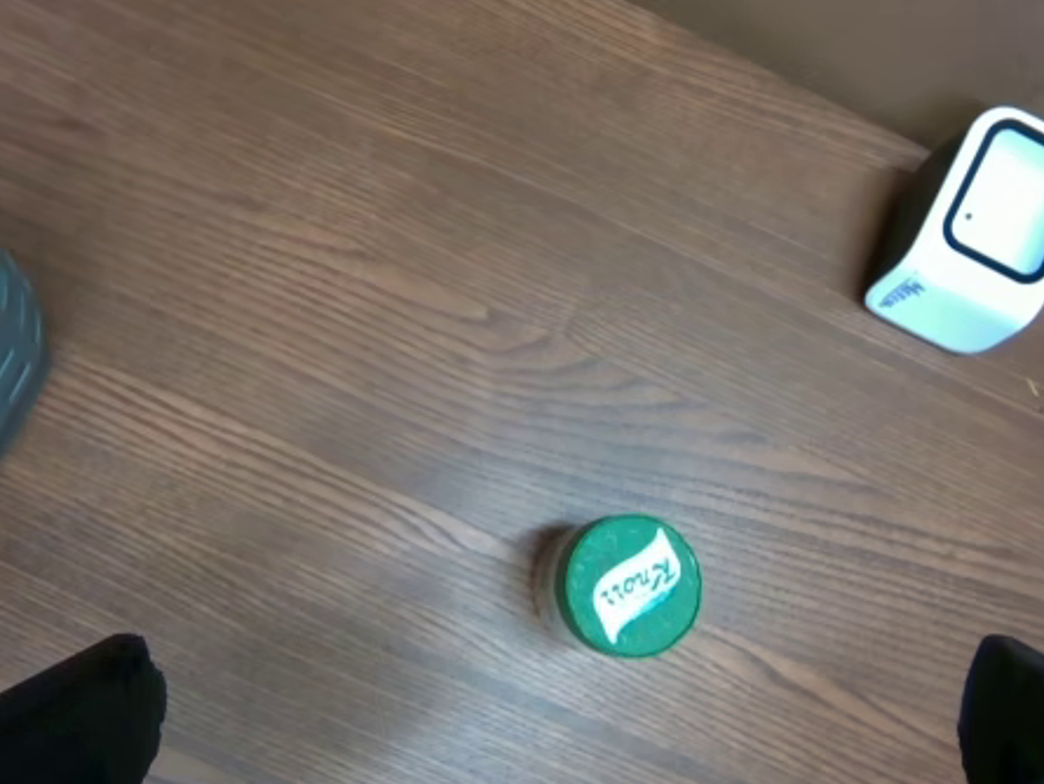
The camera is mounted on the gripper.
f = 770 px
Question: Any idea how wide the green lid is (centimeters)? Roughly is fine.
Answer: 7

Question: In this picture, how far from the camera is the green lid (centimeters)? Roughly is fine.
Answer: 35

